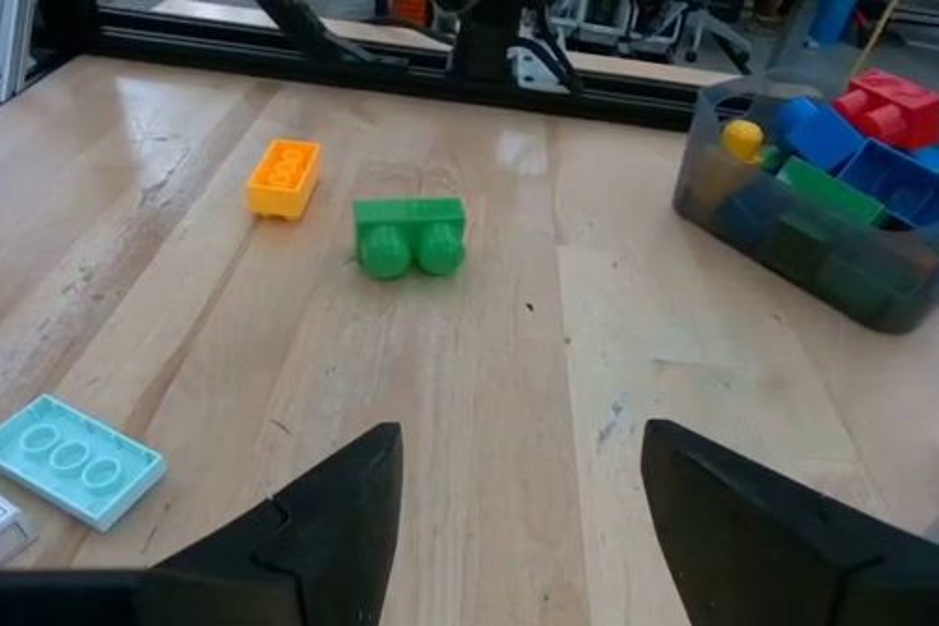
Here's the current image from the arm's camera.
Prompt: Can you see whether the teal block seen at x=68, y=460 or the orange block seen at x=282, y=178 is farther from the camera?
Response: orange block

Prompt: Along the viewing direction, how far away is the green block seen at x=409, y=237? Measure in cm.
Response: 34.4

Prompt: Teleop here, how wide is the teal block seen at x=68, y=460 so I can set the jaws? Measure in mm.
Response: 35

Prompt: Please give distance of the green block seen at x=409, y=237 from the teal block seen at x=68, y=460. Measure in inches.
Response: 7.7

